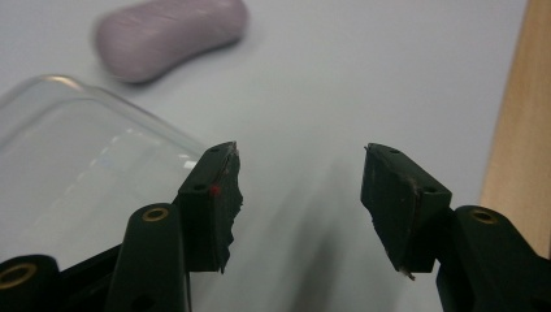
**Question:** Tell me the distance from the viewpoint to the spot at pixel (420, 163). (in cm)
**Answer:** 14.4 centimetres.

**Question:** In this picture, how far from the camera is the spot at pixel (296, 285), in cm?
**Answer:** 12.0 centimetres.

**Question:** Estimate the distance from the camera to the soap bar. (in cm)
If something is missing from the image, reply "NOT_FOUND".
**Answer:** 16.2 centimetres.

